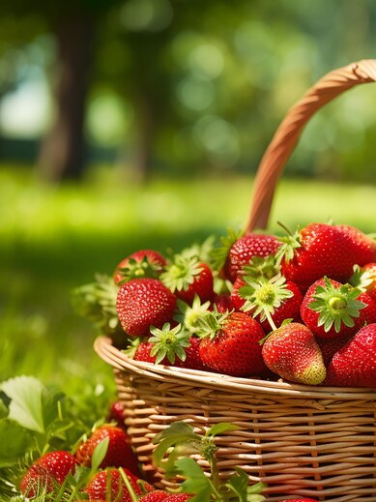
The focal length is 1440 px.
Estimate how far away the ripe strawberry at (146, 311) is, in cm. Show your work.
Edges: (115, 307), (176, 307)
Physical size ≈ 3.3 cm
Size in pixels = 176 − 115 = 61 px
Depth = focal length × physical size ÷ size in pixels = 1440 × 3.3 ÷ 61 = 77.9 cm
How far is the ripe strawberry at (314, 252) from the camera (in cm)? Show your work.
Edges: (280, 258), (356, 258)
Physical size ≈ 4.2 cm
Size in pixels = 356 − 280 = 76 px
Depth = focal length × physical size ÷ size in pixels = 1440 × 4.2 ÷ 76 = 79.6 cm
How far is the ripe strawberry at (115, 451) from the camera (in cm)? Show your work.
Edges: (74, 455), (138, 467)
Physical size ≈ 3.7 cm
Size in pixels = √((138 − 74)² + (467 − 455)²) = 65 px
Depth = focal length × physical size ÷ size in pixels = 1440 × 3.7 ÷ 65 = 82.0 cm
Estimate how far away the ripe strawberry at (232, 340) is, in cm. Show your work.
Edges: (198, 346), (261, 346)
Physical size ≈ 3.3 cm
Size in pixels = 261 − 198 = 63 px
Depth = focal length × physical size ÷ size in pixels = 1440 × 3.3 ÷ 63 = 75.4 cm
